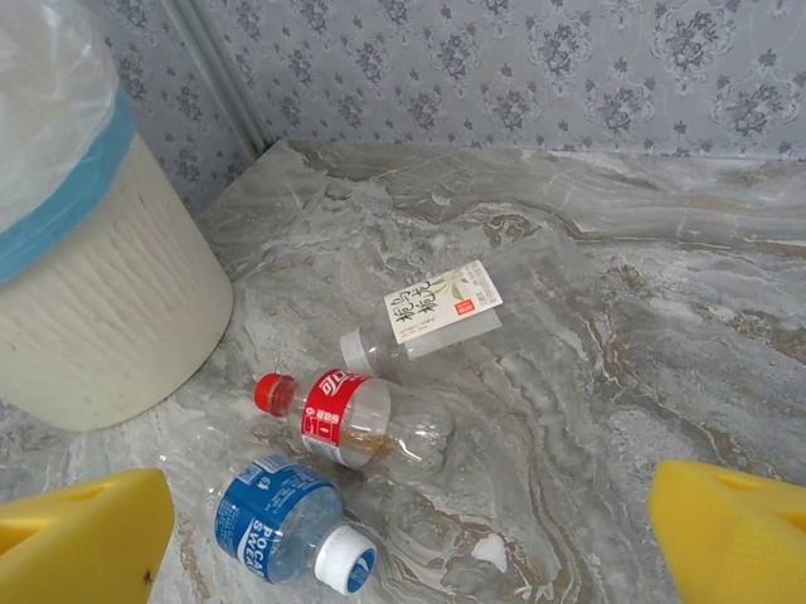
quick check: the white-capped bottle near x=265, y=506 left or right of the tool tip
It's left for the white-capped bottle near x=265, y=506.
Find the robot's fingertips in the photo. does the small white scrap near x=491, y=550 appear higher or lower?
The small white scrap near x=491, y=550 is lower in the photo.
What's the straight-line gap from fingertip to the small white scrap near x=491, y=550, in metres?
0.229 metres.
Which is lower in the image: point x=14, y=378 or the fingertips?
In the image, the fingertips appear lower than point x=14, y=378.
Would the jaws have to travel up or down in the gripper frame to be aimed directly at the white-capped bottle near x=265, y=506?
It's down.
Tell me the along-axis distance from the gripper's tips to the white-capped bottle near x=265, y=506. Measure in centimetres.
That'd be 13.1 centimetres.
